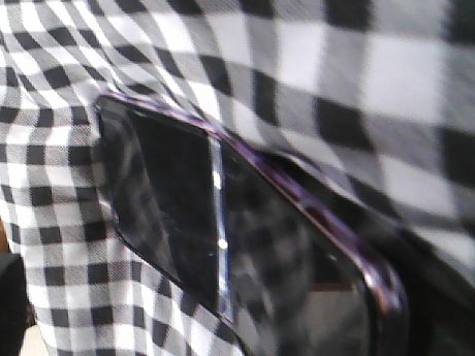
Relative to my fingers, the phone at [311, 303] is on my right.
